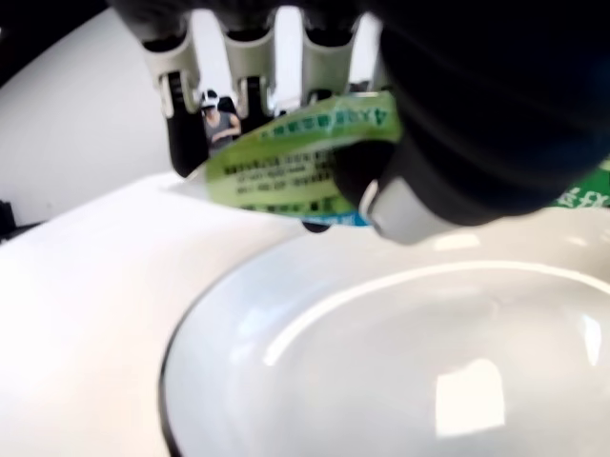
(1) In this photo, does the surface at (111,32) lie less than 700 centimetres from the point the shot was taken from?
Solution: Yes
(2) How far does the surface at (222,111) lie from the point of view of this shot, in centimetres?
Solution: 343.1
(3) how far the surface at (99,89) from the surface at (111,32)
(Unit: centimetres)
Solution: 70.3
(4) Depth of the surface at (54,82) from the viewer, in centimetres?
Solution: 410.1
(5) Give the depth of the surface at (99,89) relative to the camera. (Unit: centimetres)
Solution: 397.5
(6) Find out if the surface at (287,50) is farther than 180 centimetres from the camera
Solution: Yes
